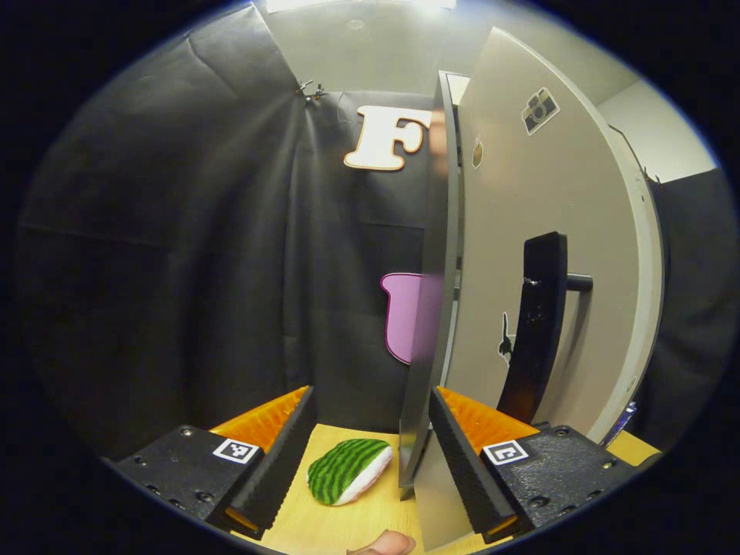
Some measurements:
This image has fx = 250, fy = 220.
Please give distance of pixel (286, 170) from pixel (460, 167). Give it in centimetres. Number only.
52.0
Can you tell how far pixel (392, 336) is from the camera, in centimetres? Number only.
66.5
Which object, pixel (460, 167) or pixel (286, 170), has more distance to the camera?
pixel (286, 170)
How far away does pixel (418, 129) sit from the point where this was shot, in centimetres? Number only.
64.2
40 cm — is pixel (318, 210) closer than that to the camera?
No
